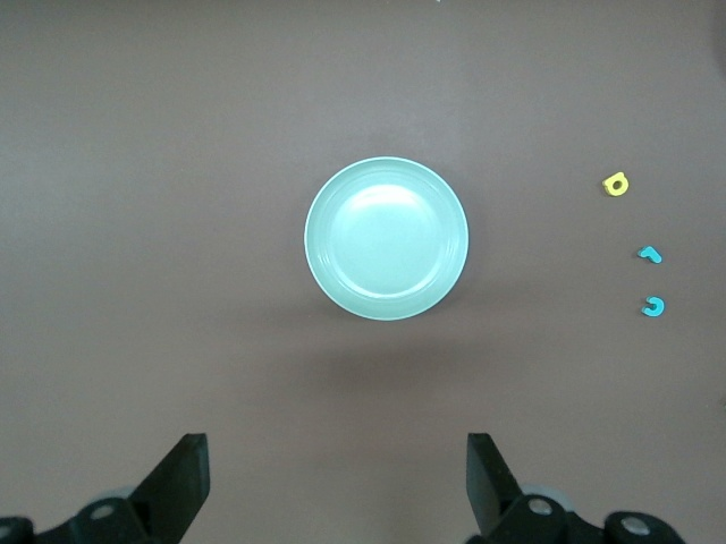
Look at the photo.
The lateral shift required before the jaws line up with the green plate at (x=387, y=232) is 3.6 cm right.
For the fingertips to be even with the green plate, the arm must advance 39.4 cm.
In image space, the end effector points at the green plate after moving up.
